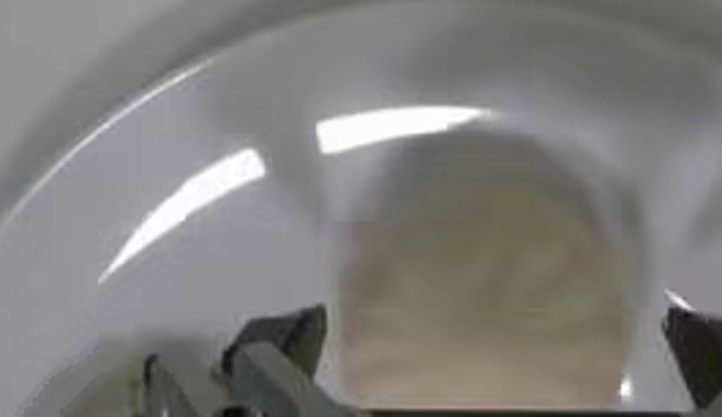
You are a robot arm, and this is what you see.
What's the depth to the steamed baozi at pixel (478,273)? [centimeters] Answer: 25.8 cm
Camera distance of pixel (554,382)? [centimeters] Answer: 26.0 cm
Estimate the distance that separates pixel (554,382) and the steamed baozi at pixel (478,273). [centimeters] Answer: 3.9 cm
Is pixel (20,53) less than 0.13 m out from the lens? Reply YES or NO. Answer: NO
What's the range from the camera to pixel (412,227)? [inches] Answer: 10.2 in
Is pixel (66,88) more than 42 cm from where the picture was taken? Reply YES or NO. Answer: NO
